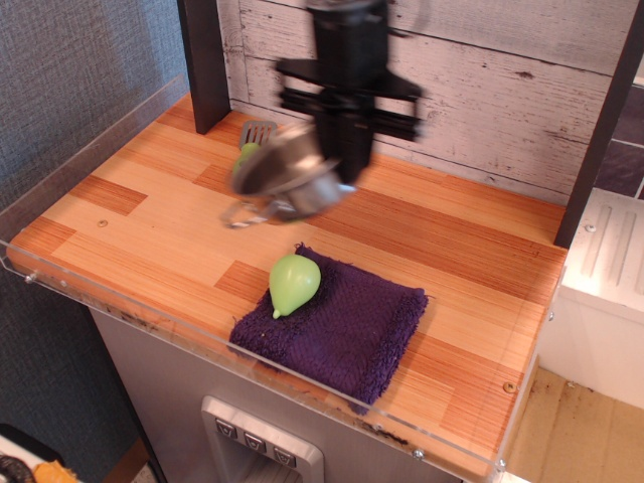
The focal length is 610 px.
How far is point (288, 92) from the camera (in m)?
0.392
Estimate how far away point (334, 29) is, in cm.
33.5
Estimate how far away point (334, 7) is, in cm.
32.3
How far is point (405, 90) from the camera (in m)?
0.344
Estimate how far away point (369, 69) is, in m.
0.358
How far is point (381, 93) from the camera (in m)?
0.344
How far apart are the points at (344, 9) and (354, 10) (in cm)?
0.5
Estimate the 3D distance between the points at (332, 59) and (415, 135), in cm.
6.4
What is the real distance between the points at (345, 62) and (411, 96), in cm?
4.1
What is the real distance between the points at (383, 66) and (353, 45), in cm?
4.1
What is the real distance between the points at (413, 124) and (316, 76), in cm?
6.4
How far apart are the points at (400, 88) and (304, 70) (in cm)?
6.4
